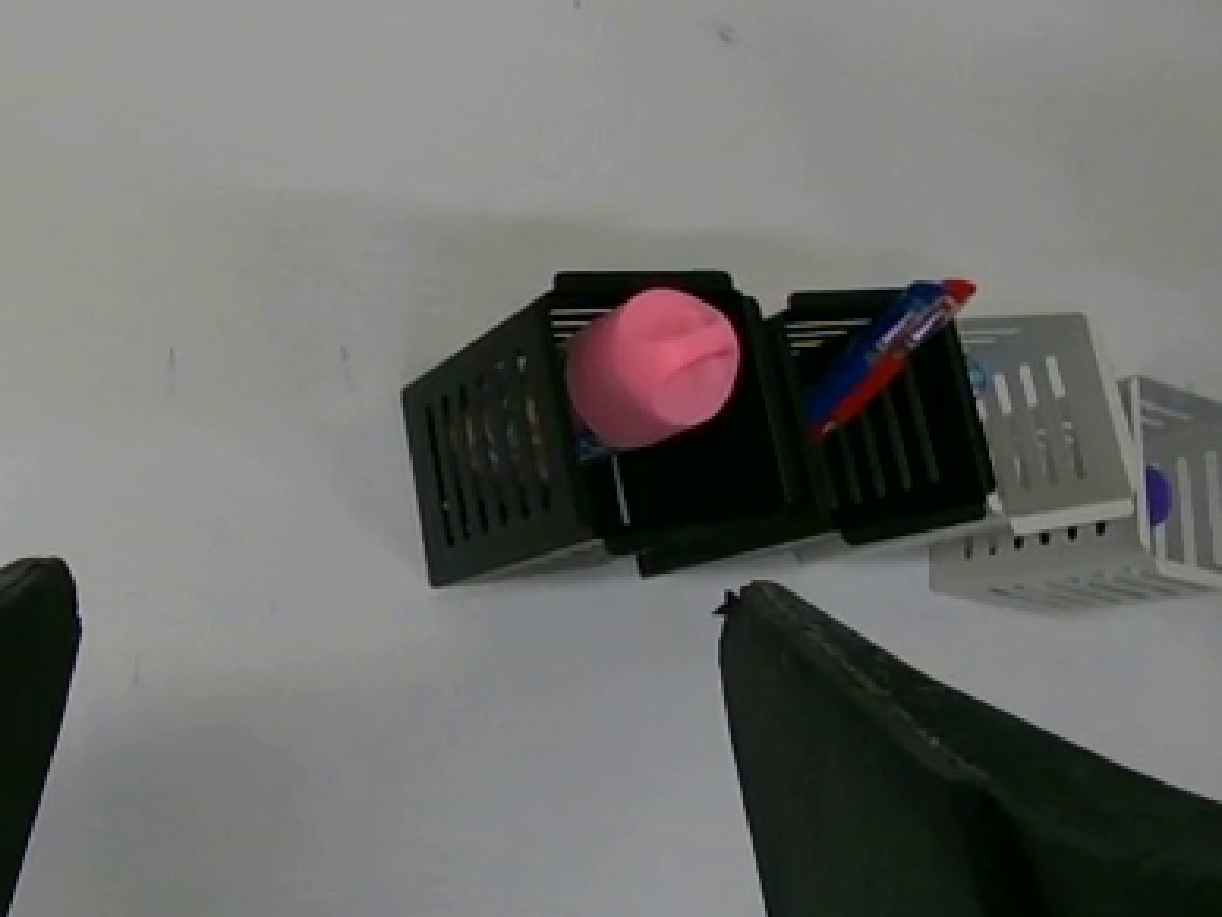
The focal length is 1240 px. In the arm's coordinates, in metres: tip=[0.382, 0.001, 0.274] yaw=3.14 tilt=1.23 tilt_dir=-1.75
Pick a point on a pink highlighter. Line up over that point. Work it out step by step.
Pink highlighter: pixel (653, 367)
Going straight down, the gripper lands at: (43, 742)
Error right in the picture ≈ 0.135 m
Error up in the picture ≈ 0.099 m
Picture right, in the arm's axes = (cos(yaw), sin(yaw)) = (cos(3.14), sin(3.14)) = (-1.000, 0.002)
Picture up, in the arm's axes = (-sin(yaw), cos(yaw)) = (-0.002, -1.000)
Move = error right × picture right + error up × picture up = 0.135 × (-1.000, 0.002) + 0.099 × (-0.002, -1.000) = (-0.135, -0.099) m
New position = tip + move = (0.382, 0.001) + (-0.135, -0.099) = (0.247, -0.098) m
Distance to move = √((-0.135)² + (-0.099)²) = 0.167 m
Lined up to begin with (within 0.02 m)? 0.167 ≥ 0.02, so no
